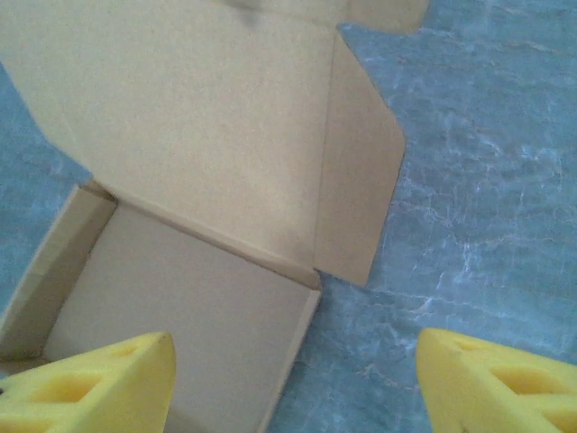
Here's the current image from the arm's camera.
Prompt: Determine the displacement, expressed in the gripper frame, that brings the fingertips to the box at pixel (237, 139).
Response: Left 2.7 cm, up 3.0 cm, forward 10.0 cm

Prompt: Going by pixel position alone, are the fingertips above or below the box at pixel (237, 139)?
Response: Below

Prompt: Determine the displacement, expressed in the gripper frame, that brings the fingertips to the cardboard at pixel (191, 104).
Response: Left 4.9 cm, up 4.6 cm, forward 10.7 cm

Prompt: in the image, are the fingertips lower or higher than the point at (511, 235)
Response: Lower

